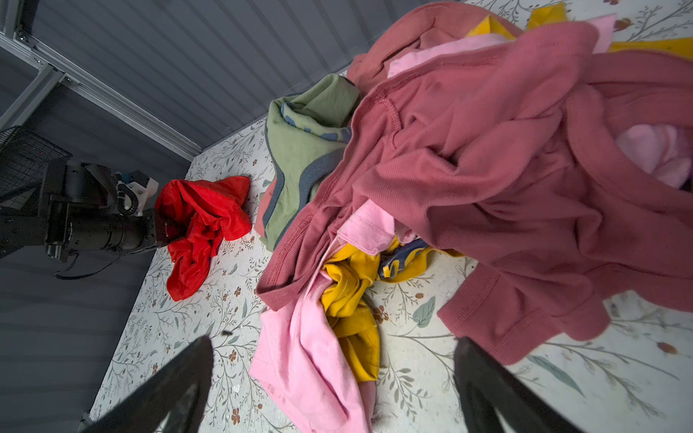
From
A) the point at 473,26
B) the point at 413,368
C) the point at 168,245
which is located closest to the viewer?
the point at 413,368

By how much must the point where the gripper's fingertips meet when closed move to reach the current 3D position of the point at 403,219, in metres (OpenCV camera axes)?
(0.051, -0.045, 0.083)

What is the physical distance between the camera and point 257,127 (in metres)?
0.659

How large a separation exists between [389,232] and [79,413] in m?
0.881

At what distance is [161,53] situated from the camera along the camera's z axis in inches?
23.01

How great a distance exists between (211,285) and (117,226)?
7.26 inches

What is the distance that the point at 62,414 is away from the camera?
56.6 cm

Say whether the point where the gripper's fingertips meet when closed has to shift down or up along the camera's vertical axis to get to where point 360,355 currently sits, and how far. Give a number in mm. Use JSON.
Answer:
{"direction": "down", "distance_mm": 88}

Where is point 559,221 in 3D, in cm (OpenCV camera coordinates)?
(16.7, 0.7, 18.1)

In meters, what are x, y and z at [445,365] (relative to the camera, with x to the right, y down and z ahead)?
(0.102, 0.134, 0.225)

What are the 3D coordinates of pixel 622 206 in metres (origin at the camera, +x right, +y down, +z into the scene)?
(0.190, -0.003, 0.161)

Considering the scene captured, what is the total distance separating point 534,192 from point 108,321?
36.91 inches

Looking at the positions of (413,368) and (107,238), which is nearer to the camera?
(413,368)

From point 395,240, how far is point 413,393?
0.445 feet

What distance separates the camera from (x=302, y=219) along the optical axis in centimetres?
25.8

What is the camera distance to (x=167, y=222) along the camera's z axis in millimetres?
484

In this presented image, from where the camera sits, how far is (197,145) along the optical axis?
0.888 meters

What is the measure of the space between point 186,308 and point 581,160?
2.093ft

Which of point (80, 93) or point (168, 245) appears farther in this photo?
point (80, 93)

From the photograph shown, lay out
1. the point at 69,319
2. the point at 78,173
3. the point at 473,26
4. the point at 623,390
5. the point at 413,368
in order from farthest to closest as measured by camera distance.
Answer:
the point at 69,319 > the point at 78,173 > the point at 473,26 > the point at 413,368 > the point at 623,390

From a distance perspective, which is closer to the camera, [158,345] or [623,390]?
[623,390]

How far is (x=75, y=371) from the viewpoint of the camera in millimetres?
592

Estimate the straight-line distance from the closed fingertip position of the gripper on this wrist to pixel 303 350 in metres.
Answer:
0.175

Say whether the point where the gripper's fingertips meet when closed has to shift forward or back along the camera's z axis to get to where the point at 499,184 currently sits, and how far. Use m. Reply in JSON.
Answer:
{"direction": "forward", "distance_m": 0.070}

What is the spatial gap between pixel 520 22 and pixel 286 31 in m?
0.413

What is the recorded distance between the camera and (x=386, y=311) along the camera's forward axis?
0.896 ft

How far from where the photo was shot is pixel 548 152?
0.586 feet
